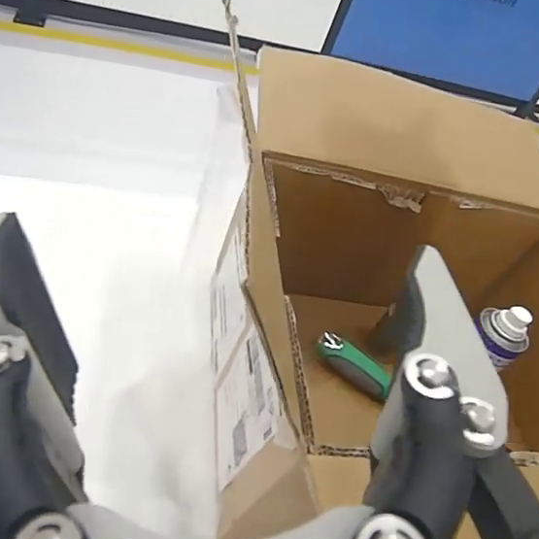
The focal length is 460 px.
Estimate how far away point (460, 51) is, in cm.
258.9
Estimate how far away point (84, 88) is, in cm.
194.1
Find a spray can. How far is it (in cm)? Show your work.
Position in the image: (505, 328)
Opposite edges: (504, 308), (508, 364)
Size in pixels = √((508 − 504)² + (364 − 308)²) = 56 px
Physical size ≈ 4.5 cm
Distance = focal length × physical size ÷ size in pixels = 460 × 4.5 ÷ 56 = 37.0 cm
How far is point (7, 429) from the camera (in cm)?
7.2
